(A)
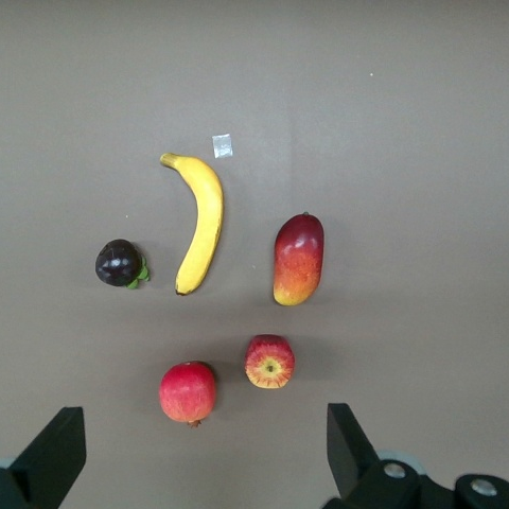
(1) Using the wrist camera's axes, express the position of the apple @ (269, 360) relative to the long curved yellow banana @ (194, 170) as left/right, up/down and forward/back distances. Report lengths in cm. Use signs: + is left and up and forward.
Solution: [-9.7, -24.3, -1.0]
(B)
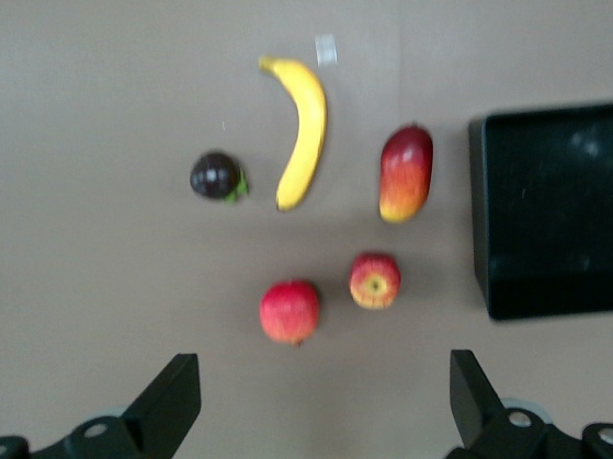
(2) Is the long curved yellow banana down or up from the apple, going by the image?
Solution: up
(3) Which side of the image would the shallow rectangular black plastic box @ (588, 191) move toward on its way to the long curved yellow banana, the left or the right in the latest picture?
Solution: left
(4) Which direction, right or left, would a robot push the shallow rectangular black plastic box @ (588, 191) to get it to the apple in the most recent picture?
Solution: left
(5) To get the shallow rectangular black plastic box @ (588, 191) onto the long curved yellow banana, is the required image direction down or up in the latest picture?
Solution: up
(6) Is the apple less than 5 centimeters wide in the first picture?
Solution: nope
